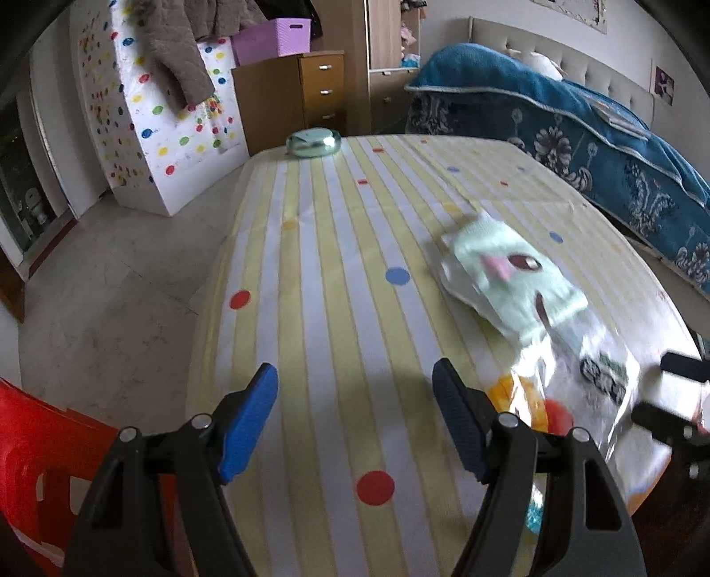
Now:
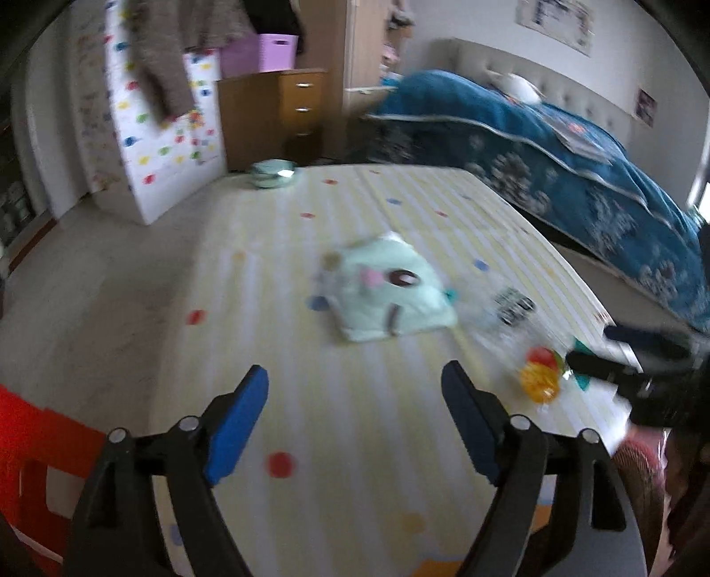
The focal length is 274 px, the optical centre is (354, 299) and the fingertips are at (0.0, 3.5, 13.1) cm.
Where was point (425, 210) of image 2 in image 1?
[486, 179]
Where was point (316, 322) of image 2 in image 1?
[398, 297]
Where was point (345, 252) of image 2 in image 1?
[421, 218]
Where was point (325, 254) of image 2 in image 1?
[395, 222]
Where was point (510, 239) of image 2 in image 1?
[574, 213]
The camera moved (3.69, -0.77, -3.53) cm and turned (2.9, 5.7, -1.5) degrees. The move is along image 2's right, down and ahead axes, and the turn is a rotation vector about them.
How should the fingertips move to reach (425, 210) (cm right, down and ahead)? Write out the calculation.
Same point in image 1: (486, 179)
Lens distortion: too large to triangulate
Depth ≈ 30.6 cm
Right of the camera ≈ 8.5 cm
Down from the camera ≈ -10.7 cm
From the fingertips = (right, down, depth) − fingertips = (8.5, -10.7, 30.6) − (0.0, 3.5, 13.1) = (8.5, -14.2, 17.5) cm
Would closing now pinch that exact spot? no
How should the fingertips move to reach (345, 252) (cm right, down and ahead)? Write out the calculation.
Same point in image 1: (421, 218)
Lens distortion: small
Corrected for the turn = (421, 218) rotated by (-2.9, -5.7, 1.5) degrees = (394, 236)
Disparity in x = 394 − 345 = 49 px
Pixels from centre = 394 − 354 = 40 px
Depth = (focal length × move right − pixels from centre × move ahead) / disparity = (274 × 3.69 − 40 × (-3.53)) / 49 = (1011.06 − (-141.2)) / 49 = 1152.26 / 49 = 23.5 cm
Right of the camera = (x − centre x) × depth / focal length = (345 − 354) × 23.5 / 274 = -0.8 cm
Down from the camera = (y − centre y) × depth / focal length = (252 − 299) × 23.5 / 274 = -4.0 cm
From the fingertips = (right, down, depth) − fingertips = (-0.8, -4.0, 23.5) − (0.0, 3.5, 13.1) = (-0.8, -7.5, 10.4) cm
Would closing now pinch that exact spot? no
